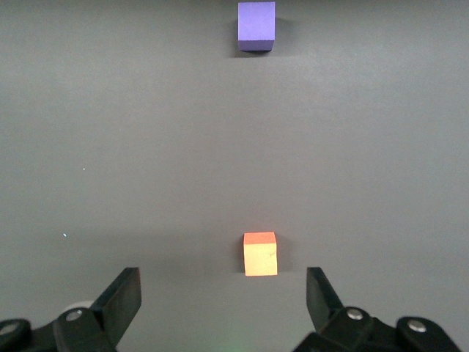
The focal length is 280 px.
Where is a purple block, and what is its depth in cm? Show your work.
Location: (256, 26)
Edge pixels: (237, 26), (275, 26)
Apparent size = 275 - 237 = 38 px
True size ≈ 6.3 cm
Distance from the camera = focal length * true size / apparent size = 280 * 6.3 / 38 = 46.4 cm
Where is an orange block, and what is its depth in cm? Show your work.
Location: (261, 254)
Edge pixels: (260, 232), (260, 276)
Apparent size = 276 - 232 = 44 px
True size ≈ 8.5 cm
Distance from the camera = focal length * true size / apparent size = 280 * 8.5 / 44 = 54.1 cm
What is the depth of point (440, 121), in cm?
53.4
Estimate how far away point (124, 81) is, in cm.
55.1
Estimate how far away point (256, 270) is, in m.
0.539
